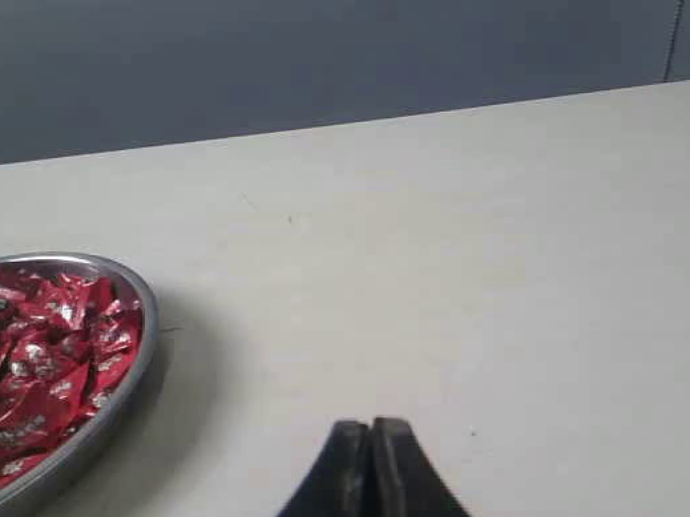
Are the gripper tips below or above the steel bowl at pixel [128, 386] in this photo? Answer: below
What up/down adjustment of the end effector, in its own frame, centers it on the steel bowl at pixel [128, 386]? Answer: 3.5 inches down
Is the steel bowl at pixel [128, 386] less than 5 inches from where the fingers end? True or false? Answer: false
